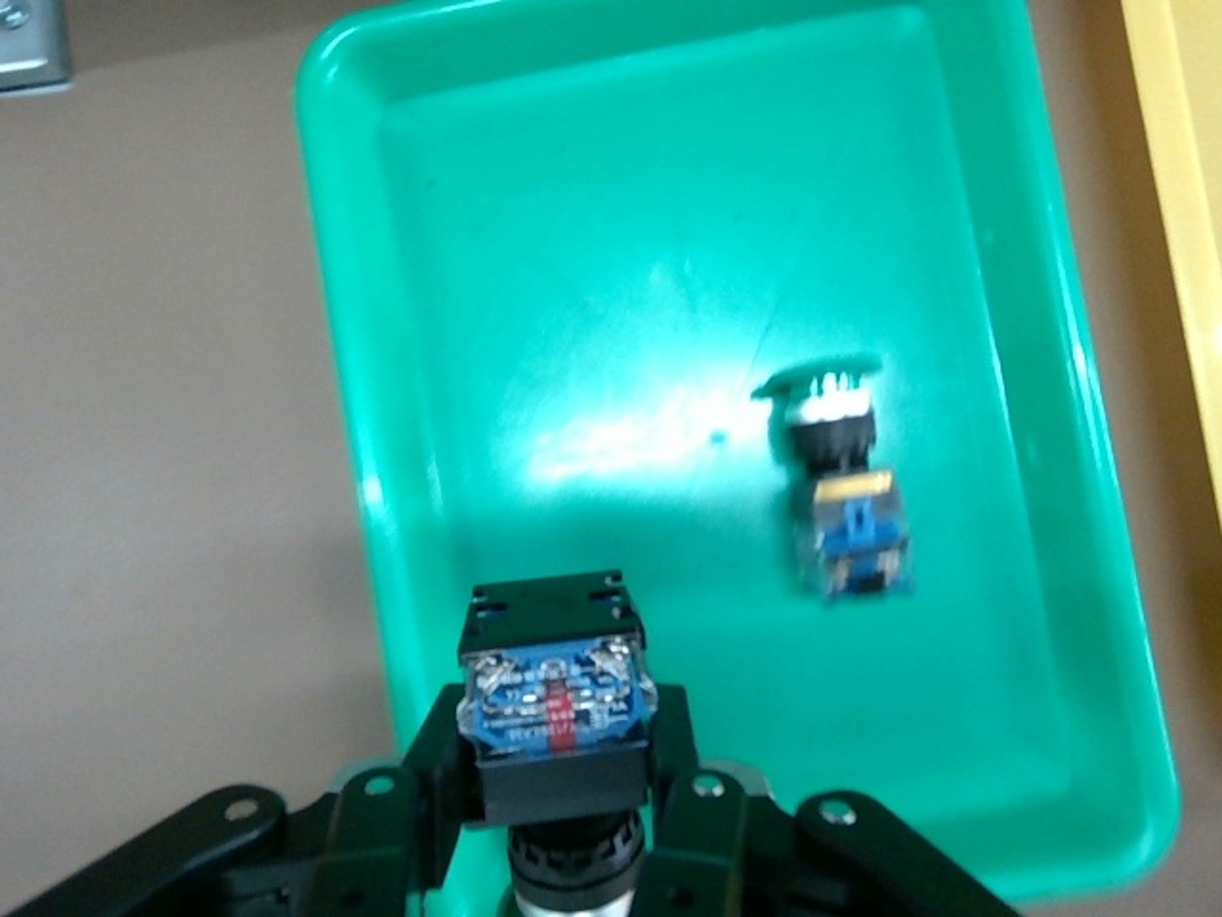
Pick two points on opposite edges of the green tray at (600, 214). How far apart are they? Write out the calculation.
Physical span ≈ 25.2 cm
Opposite edges: (361, 508), (1096, 390)
Apparent span = √((1096 − 361)² + (508 − 390)²) = 744 px
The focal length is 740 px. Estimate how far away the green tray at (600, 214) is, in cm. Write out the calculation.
Depth = focal length × physical span / apparent span = 740 × 25.2 / 744 = 25.1 cm
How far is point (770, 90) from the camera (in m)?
0.277
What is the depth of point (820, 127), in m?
0.275
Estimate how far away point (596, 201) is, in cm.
27.8
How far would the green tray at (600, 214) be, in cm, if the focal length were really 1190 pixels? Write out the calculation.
Depth = focal length × physical span / apparent span = 1190 × 25.2 / 744 = 40.3 cm
